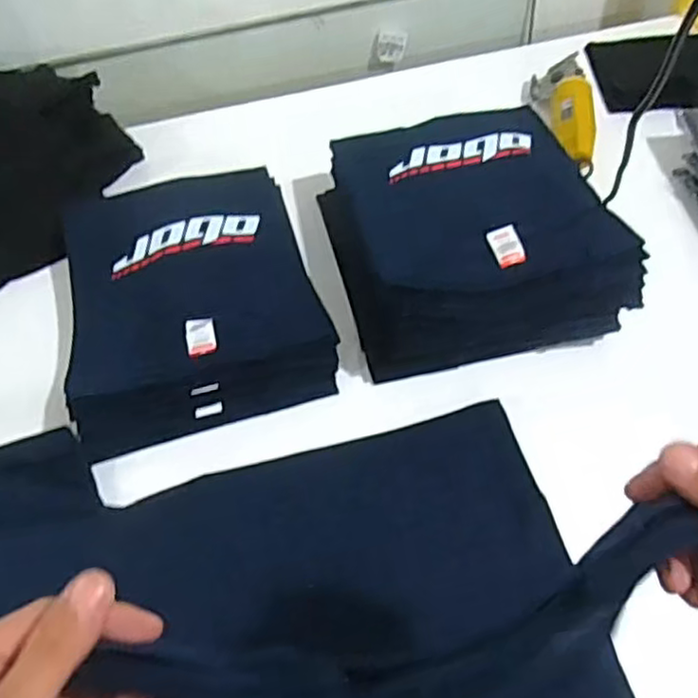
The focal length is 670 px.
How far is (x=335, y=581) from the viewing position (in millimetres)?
677

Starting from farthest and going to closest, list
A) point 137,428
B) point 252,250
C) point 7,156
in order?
point 7,156 → point 252,250 → point 137,428

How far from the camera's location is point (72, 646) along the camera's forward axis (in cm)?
25.6

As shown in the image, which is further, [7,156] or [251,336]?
[7,156]

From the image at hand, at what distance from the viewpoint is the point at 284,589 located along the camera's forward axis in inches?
26.46

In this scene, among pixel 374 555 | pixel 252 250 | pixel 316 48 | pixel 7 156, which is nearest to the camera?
pixel 374 555

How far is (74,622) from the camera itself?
25.8 centimetres

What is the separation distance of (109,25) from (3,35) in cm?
17.4

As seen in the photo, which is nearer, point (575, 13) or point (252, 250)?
point (252, 250)

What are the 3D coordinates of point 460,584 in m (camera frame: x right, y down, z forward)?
(0.108, 0.229, 0.652)

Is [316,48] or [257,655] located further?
[316,48]

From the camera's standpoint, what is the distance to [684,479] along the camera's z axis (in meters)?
0.302

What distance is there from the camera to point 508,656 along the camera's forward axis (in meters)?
0.614

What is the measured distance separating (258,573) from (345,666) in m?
0.122

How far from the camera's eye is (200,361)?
2.504ft

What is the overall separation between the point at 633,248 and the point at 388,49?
779mm

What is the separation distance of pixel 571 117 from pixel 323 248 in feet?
1.436

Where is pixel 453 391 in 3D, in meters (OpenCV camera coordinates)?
(0.124, 0.050, 0.794)

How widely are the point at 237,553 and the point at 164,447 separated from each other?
0.158 m

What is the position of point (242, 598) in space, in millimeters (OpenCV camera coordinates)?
(-105, 247, 663)

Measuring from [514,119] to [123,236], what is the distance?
54.6 cm

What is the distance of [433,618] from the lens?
2.120ft

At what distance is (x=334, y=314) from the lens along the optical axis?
0.901 metres
